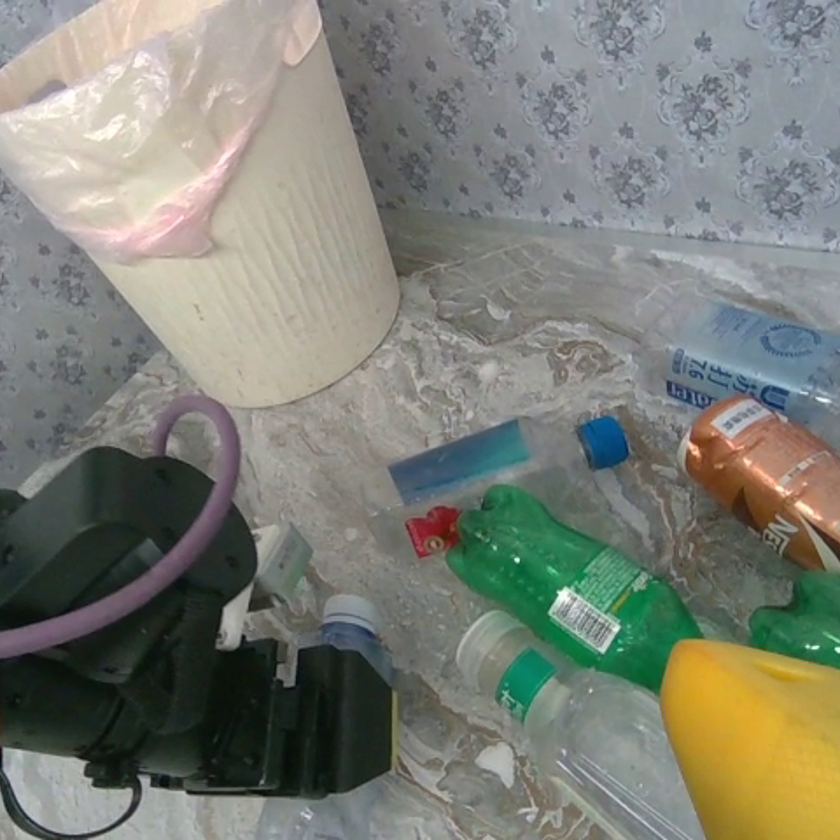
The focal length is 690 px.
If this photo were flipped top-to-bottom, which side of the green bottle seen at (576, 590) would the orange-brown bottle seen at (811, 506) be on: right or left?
right
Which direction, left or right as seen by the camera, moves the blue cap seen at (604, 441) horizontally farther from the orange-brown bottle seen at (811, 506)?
left
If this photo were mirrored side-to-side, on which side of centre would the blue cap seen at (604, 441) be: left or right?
left
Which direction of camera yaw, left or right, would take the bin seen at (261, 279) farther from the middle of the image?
right
